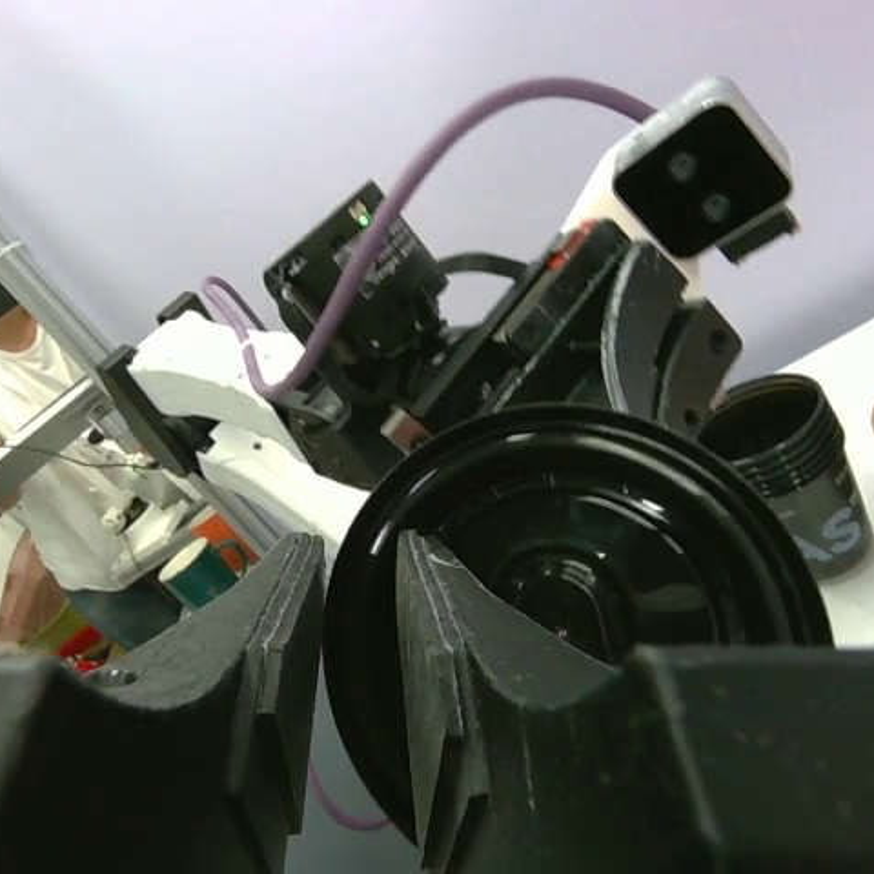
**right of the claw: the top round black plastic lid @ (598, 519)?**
Yes.

